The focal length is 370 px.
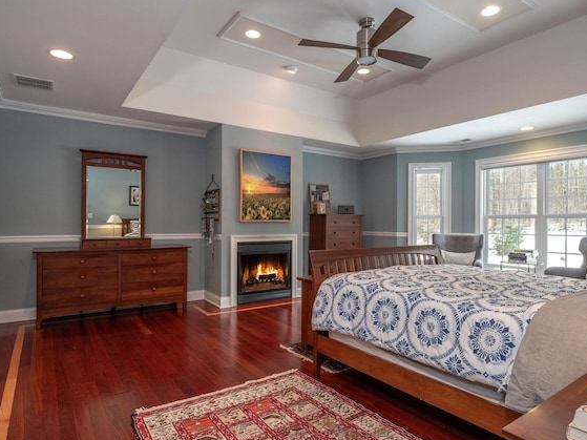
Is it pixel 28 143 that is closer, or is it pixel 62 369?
pixel 62 369

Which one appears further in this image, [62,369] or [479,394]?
[62,369]

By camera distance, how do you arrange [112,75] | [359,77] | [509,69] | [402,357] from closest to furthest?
1. [402,357]
2. [112,75]
3. [509,69]
4. [359,77]

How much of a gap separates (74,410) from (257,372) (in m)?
1.22

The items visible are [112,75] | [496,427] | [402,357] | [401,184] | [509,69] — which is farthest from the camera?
[401,184]

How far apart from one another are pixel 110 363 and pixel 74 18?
2593 mm

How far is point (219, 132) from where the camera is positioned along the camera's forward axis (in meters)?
5.08

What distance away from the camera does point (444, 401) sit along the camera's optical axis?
6.48 feet

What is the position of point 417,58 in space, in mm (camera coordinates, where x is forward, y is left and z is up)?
(3553, -1183, 1543)

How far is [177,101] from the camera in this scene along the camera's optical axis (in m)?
4.68

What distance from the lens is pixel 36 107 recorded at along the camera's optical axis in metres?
4.40

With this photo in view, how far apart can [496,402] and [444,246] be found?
167 inches

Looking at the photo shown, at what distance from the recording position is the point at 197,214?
5456 mm

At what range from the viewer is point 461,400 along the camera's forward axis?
190 cm

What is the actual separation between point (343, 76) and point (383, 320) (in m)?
2.75

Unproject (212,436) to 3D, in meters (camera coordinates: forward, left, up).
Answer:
(2.03, 0.44, -1.17)

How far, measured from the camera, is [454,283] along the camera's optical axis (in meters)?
2.46

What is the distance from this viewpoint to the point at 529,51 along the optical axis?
4.06 metres

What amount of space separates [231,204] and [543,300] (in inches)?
154

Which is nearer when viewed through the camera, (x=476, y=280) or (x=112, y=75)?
(x=476, y=280)

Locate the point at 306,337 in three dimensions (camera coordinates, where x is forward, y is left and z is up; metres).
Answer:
(3.28, -0.11, -1.03)

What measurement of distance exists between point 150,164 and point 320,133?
259cm

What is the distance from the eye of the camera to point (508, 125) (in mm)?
4986
